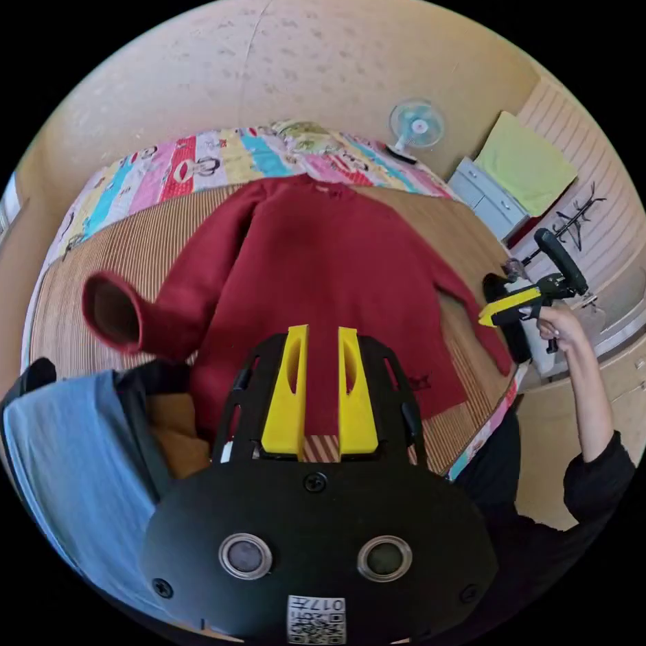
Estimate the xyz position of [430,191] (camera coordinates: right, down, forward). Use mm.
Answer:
(641, -794, 898)

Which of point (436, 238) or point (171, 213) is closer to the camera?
point (171, 213)

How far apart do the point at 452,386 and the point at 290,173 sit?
87.4 cm

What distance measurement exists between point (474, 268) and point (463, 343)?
0.413 m

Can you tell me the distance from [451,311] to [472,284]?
233mm

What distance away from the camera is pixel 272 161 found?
0.644 meters

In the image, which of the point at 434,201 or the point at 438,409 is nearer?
the point at 438,409

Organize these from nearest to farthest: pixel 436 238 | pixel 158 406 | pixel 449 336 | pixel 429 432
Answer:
pixel 158 406
pixel 429 432
pixel 449 336
pixel 436 238

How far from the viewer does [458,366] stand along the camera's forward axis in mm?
408

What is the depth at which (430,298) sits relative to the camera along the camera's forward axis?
431mm

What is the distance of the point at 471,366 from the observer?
42.0 cm

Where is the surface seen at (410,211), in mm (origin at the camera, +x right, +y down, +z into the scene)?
(364, -472, 690)

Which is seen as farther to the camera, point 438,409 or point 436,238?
point 436,238

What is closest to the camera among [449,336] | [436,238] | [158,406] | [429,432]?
[158,406]

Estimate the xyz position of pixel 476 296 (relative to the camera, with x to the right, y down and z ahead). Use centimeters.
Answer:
(54.5, -9.8, 55.6)

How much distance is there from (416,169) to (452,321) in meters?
1.313

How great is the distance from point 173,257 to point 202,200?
23.5 centimetres

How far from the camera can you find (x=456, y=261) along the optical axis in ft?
2.010

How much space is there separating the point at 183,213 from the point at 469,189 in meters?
2.674

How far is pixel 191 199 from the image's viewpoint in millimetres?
437

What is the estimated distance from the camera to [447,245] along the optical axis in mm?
647

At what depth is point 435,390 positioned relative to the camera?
35.1cm

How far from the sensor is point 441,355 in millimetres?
393
